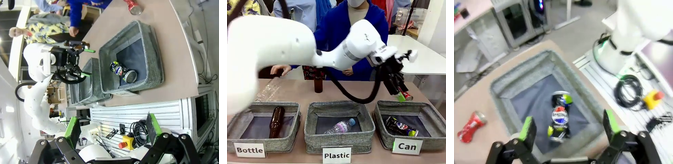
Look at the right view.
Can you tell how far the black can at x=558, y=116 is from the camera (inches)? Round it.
The black can at x=558, y=116 sits about 12in away.
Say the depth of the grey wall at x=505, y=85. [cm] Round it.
34cm from the camera.
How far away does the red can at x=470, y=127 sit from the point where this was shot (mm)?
Roughly 292mm from the viewpoint.
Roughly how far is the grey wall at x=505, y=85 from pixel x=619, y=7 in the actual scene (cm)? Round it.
roughly 44cm
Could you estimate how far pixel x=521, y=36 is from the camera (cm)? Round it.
The depth is 141cm.
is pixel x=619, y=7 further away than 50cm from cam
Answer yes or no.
no
